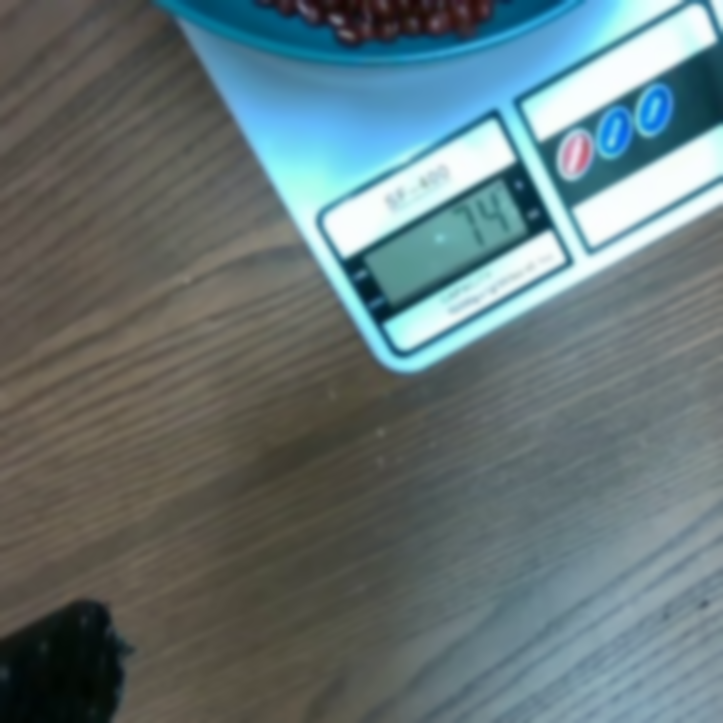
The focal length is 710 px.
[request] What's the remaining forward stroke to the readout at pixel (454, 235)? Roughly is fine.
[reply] 16cm
